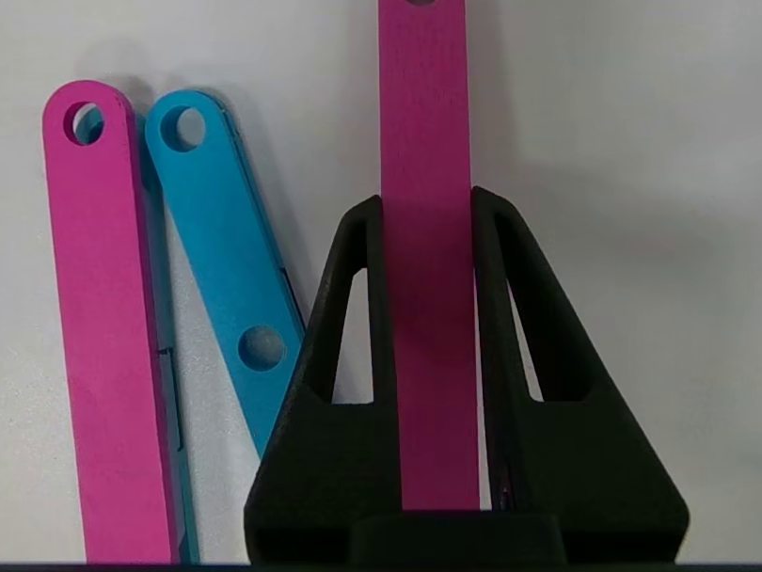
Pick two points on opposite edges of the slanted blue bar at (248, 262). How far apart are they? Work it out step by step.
Actual size ≈ 1.9 cm
Endpoints: (195, 281), (278, 253)
Size in pixels = sqrt((278 - 195)^2 + (281 - 253)^2) = 88 px
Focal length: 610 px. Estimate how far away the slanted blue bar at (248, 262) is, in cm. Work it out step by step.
Depth = focal length * actual size / size in pixels = 610 * 1.9 / 88 = 13.2 cm
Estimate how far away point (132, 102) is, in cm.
14.1
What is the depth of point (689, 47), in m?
0.129
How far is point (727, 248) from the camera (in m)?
0.129
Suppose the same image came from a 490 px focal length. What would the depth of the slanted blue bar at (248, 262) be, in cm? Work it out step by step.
Depth = focal length * actual size / size in pixels = 490 * 1.9 / 88 = 10.6 cm
